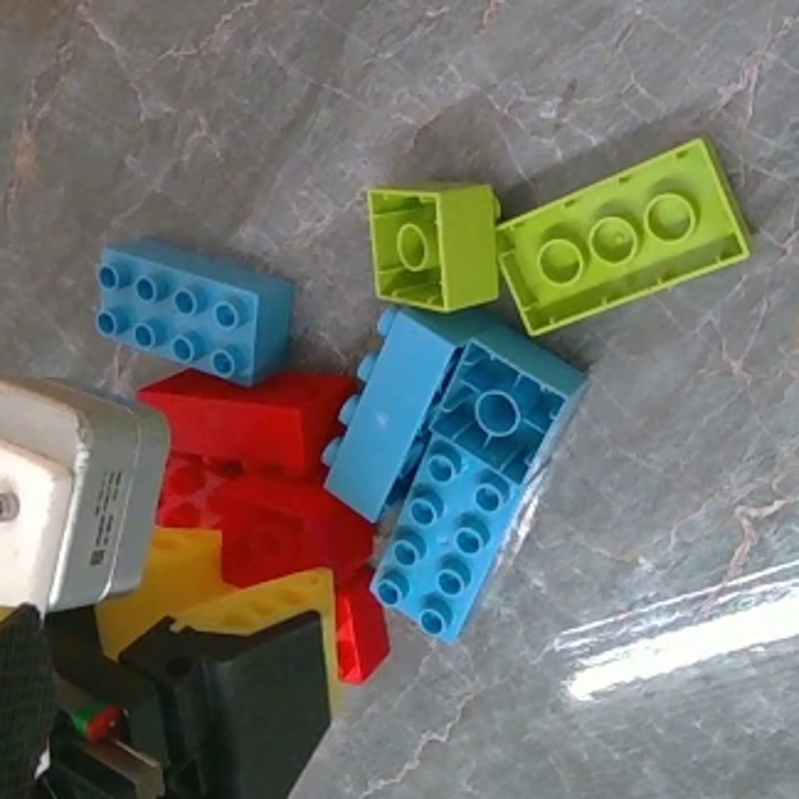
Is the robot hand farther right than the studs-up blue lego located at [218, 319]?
yes
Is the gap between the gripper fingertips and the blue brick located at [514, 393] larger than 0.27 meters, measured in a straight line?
no
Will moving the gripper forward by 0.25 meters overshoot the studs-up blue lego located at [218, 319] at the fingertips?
yes
